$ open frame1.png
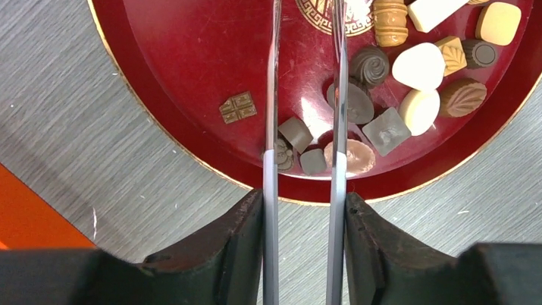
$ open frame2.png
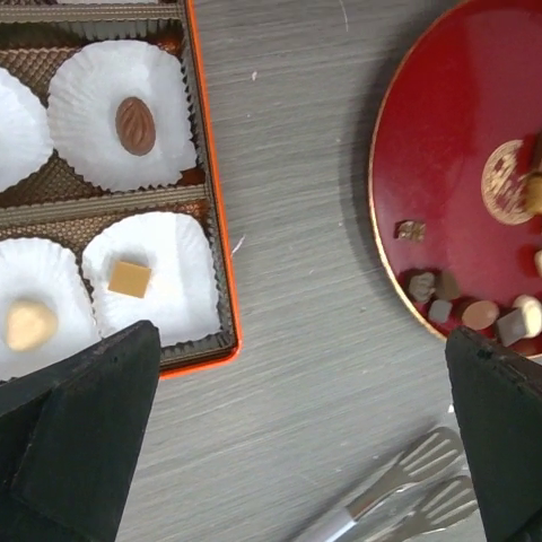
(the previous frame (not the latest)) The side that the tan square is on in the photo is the right.
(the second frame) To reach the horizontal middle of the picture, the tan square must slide right.
